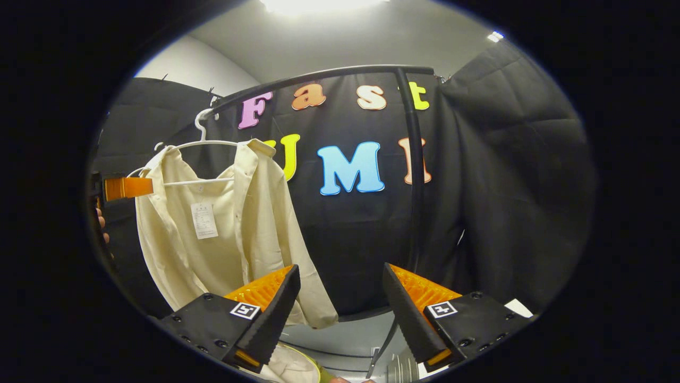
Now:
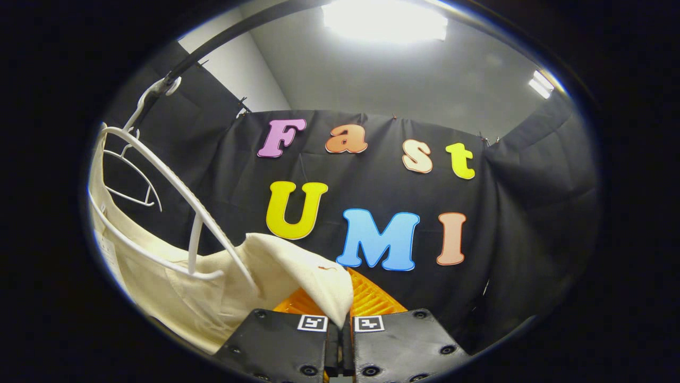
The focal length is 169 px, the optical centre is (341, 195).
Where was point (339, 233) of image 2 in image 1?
[317, 169]
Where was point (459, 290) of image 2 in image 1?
[435, 207]
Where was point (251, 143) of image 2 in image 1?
[231, 121]
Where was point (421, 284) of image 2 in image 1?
[396, 203]
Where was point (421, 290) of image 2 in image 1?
[399, 209]
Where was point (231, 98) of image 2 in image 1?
[200, 92]
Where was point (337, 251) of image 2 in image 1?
[319, 183]
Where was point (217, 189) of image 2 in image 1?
[212, 162]
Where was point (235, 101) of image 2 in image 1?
[204, 94]
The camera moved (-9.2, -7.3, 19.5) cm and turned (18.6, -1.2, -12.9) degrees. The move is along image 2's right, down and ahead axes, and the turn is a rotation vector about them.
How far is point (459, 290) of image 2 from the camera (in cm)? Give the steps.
Match in image 1: (435, 207)
Lens distortion: too large to triangulate
Depth ≈ 53.6 cm
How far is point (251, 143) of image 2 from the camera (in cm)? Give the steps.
Match in image 1: (231, 121)
Lens distortion: too large to triangulate
Depth ≈ 92.0 cm
